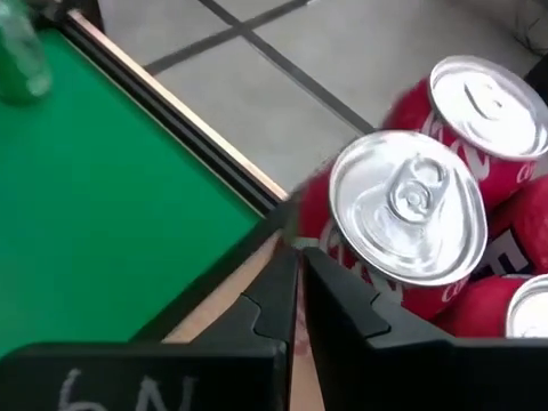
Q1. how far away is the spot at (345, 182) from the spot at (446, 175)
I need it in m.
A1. 0.035 m.

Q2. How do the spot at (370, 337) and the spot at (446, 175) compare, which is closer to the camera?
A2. The spot at (370, 337).

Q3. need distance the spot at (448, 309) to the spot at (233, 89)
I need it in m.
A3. 1.625 m.

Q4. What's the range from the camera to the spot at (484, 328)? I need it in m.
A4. 0.108 m.

